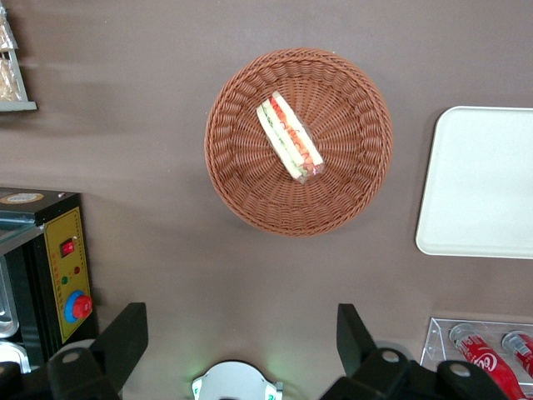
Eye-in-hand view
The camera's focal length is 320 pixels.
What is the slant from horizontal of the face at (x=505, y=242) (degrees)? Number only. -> 1
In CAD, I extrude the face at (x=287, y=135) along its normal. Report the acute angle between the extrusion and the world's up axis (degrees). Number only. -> 48
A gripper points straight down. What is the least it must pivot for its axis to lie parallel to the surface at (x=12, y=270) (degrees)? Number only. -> 84
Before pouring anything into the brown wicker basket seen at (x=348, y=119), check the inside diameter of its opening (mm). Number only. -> 273
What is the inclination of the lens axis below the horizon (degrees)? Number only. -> 73
